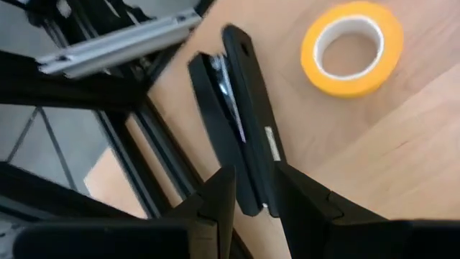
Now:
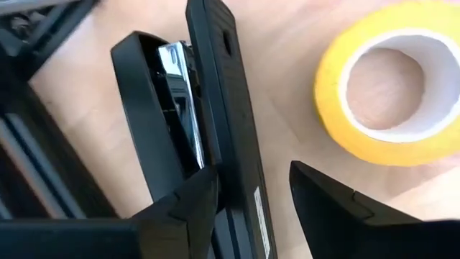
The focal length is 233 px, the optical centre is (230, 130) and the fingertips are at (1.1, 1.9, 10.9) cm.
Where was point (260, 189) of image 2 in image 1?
[272, 128]
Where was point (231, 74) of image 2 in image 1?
[248, 66]
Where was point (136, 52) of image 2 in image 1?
[200, 64]
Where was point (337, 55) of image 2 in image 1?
[309, 39]
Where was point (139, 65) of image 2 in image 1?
[202, 71]
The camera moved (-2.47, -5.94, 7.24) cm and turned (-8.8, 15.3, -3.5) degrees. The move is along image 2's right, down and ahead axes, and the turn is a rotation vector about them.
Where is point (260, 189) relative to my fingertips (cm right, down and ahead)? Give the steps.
Same point in image 1: (272, 128)
Lens distortion: small
Without the rotation = (272, 128) rotated by (8.8, -15.3, 3.5) degrees = (210, 93)
Parallax in y = 93 - 189 = -96 px
Pixels from centre = 93 - 130 = -37 px
Depth = (focal length * move down - pixels from centre * move ahead) / parallax = (233 * (-5.94) - (-37) * 7.24) / (-96) = (-1384.02 - (-267.88)) / (-96) = -1116.14 / (-96) = 11.6 cm
Right of the camera = (x - centre x) * depth / focal length = (260 - 230) * 11.6 / 233 = 1.5 cm
Down from the camera = (y - centre y) * depth / focal length = (189 - 130) * 11.6 / 233 = 2.9 cm
Offset = (right, down, depth) - fingertips = (1.5, 2.9, 11.6) - (1.1, 1.9, 10.9) = (0.4, 1.0, 0.7) cm
Between the fingers? maybe
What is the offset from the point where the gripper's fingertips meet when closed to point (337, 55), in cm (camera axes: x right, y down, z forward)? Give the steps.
Same point in image 1: (309, 39)
Lens distortion: small
Without the rotation = (309, 39) rotated by (8.8, -15.3, 3.5) degrees = (254, 5)
Parallax in x = 254 - 337 = -83 px
Pixels from centre = 254 - 230 = 24 px
Depth = (focal length * move right - pixels from centre * move ahead) / parallax = (233 * (-2.47) - 24 * 7.24) / (-83) = (-575.51 - 173.76) / (-83) = -749.27 / (-83) = 9.0 cm
Right of the camera = (x - centre x) * depth / focal length = (337 - 230) * 9.0 / 233 = 4.1 cm
Down from the camera = (y - centre y) * depth / focal length = (55 - 130) * 9.0 / 233 = -2.9 cm
Offset = (right, down, depth) - fingertips = (4.1, -2.9, 9.0) - (1.1, 1.9, 10.9) = (3.0, -4.8, -1.9) cm
Between the fingers? no
